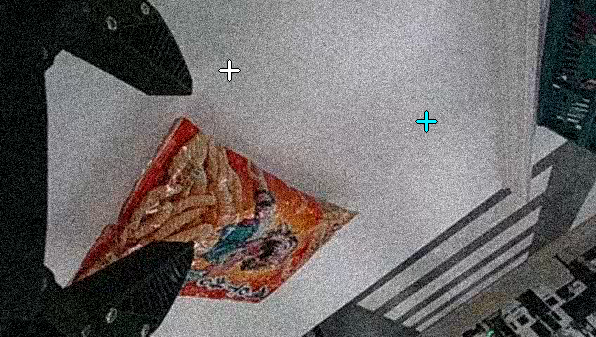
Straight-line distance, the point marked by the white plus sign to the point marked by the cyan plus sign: 23.1 cm.
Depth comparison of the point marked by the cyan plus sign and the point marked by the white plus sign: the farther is the point marked by the cyan plus sign.
